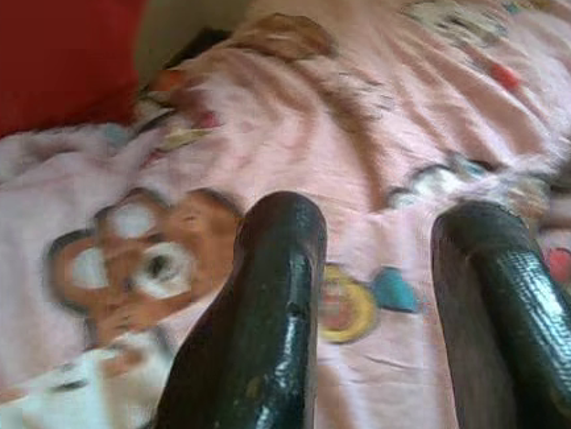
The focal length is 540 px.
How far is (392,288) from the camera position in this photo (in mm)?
438

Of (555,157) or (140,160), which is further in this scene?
(140,160)

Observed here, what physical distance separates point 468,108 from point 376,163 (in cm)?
19.5

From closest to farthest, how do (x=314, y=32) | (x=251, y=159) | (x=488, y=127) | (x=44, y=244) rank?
(x=44, y=244) < (x=251, y=159) < (x=488, y=127) < (x=314, y=32)

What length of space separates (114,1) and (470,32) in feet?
1.91

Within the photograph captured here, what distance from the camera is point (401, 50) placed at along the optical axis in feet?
2.64

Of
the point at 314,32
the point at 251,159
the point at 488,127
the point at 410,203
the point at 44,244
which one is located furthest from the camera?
the point at 314,32

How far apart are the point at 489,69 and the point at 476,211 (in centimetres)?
77.1

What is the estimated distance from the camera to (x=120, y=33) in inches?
24.57

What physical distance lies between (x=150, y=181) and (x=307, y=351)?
526 millimetres

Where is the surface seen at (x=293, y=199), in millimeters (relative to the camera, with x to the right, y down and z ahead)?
(2, -3, 100)

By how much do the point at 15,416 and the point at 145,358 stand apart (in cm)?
7.9

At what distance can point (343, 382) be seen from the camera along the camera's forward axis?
0.38 m

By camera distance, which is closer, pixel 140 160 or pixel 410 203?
pixel 410 203

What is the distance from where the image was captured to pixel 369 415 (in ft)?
1.19

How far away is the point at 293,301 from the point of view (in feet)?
0.23

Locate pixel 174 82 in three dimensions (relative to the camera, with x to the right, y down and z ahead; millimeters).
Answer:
(-170, -204, 831)

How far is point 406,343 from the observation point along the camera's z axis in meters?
0.41

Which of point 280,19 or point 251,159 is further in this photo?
point 280,19

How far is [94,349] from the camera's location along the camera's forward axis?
1.336 ft

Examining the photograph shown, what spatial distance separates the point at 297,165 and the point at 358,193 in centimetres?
7.8

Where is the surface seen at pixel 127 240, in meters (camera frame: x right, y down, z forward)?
(-0.144, 0.024, 0.503)

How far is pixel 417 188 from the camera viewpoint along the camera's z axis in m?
0.56
